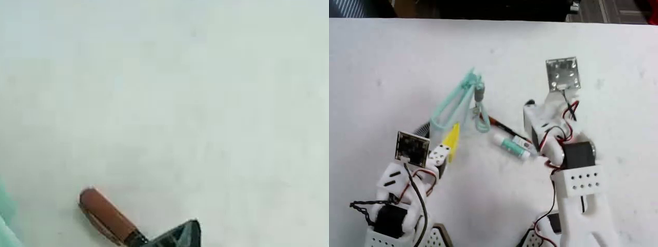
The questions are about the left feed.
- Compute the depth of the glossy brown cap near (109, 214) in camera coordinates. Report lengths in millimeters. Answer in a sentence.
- The glossy brown cap near (109, 214) appears at a camera distance of 283 millimeters.
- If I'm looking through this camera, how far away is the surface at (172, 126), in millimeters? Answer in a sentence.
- The depth of the surface at (172, 126) is 321 millimeters.
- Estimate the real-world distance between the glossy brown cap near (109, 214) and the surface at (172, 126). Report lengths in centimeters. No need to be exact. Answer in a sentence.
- From the glossy brown cap near (109, 214) to the surface at (172, 126) it is 7 centimeters.
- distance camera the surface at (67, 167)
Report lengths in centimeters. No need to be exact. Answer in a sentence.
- The estimated depth of the surface at (67, 167) from the camera is 32 centimeters.
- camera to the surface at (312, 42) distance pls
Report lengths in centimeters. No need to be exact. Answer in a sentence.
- The estimated depth of the surface at (312, 42) from the camera is 34 centimeters.
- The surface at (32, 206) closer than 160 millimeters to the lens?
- No.
